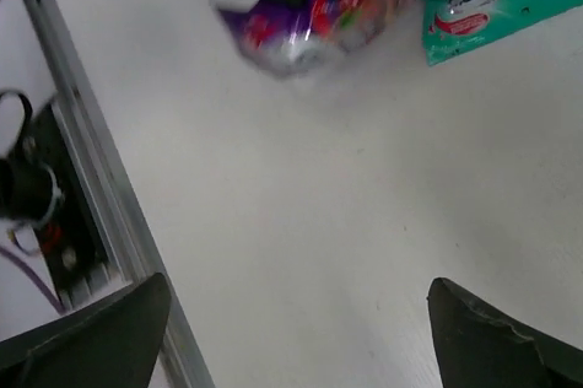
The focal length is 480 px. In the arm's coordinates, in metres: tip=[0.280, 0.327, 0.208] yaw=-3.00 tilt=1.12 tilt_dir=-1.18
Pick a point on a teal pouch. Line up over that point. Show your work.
Teal pouch: at (463, 21)
Where the gripper would land: (441, 304)
Offset right in the image ≈ 0.028 m
Offset up in the image ≈ 0.180 m
Image right, in the arm's axes = (cos(yaw), sin(yaw)) = (cos(-3.00), sin(-3.00)) = (-0.990, -0.141)
Image up, in the arm's axes = (-sin(yaw), cos(yaw)) = (0.141, -0.990)
Move = offset right * image right + offset up * image up = 0.028 * (-0.990, -0.141) + 0.180 * (0.141, -0.990) = (-0.002, -0.182) m
Goal = tip + move = (0.280, 0.327) + (-0.002, -0.182) = (0.278, 0.145) m
Distance to move = sqrt((-0.002)^2 + (-0.182)^2) = 0.182 m
Lined up before the move (within 0.02 m)? 0.182 >= 0.02, so no
